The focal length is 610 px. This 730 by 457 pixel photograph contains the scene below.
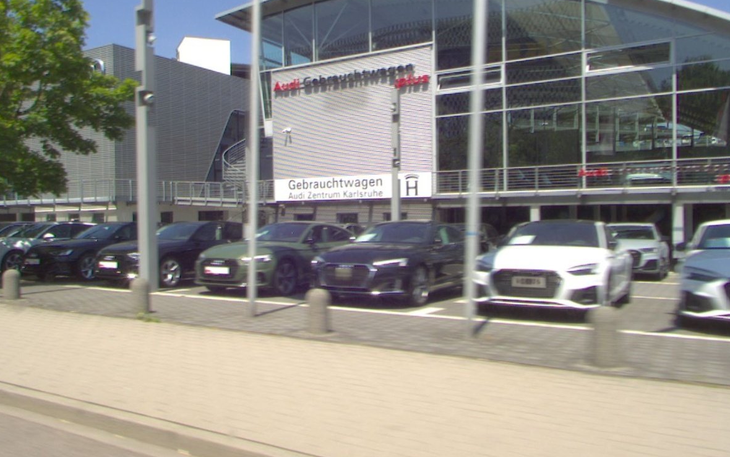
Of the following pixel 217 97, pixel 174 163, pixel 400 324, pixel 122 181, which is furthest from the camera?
pixel 217 97

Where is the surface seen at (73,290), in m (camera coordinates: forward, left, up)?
(11.41, 5.66, -1.15)

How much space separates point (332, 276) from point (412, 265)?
1250 mm

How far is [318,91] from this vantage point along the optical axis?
2924 cm

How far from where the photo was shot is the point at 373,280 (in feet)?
30.1

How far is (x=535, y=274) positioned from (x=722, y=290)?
6.83ft

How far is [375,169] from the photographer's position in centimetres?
2787

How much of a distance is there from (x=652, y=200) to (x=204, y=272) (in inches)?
698

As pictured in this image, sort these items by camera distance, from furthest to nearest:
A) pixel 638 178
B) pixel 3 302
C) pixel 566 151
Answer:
pixel 566 151, pixel 638 178, pixel 3 302

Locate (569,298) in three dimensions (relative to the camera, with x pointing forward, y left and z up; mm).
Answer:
(8039, -2611, -858)

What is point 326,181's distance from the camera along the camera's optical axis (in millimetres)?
27771

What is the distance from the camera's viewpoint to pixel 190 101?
41.8 metres

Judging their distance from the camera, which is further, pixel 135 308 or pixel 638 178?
pixel 638 178

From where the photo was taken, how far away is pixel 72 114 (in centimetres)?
1201

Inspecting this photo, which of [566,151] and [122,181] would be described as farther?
[566,151]

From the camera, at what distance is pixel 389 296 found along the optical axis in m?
9.29

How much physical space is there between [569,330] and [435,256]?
3112 millimetres

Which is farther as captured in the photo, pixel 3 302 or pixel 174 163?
pixel 174 163

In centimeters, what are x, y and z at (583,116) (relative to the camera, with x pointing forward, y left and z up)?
(2352, -820, 407)

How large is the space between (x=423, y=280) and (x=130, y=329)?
461 centimetres

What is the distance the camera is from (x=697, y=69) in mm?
28712

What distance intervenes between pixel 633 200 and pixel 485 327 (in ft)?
57.4

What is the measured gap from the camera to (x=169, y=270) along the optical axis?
1246 centimetres
